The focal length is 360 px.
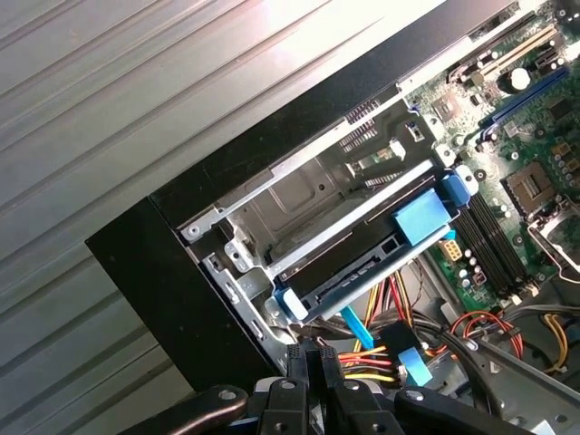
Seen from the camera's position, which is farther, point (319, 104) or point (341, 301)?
point (341, 301)

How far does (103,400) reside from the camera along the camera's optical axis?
13.05 inches

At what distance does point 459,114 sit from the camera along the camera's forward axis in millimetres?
336

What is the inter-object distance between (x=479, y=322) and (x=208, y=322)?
11.39 inches

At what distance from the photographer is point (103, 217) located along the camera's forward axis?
1.071 ft

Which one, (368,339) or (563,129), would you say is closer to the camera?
(368,339)

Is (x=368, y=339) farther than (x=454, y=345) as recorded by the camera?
No

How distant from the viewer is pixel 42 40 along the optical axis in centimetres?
31.5

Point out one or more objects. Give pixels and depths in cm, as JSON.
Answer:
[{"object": "disk", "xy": [354, 276], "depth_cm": 19.1}]

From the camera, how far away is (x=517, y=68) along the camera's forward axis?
0.334m

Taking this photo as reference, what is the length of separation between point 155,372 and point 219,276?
8.80 inches

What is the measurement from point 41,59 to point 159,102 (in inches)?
4.25

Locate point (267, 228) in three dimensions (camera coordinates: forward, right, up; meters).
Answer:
(0.335, -0.021, -0.006)

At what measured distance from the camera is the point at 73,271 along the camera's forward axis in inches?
12.82

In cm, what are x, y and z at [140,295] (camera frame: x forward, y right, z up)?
(16.1, -6.7, -3.3)

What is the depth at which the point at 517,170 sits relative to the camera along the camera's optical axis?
1.127 ft

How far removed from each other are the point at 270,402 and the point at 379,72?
5.79 inches

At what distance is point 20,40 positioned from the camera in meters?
0.313
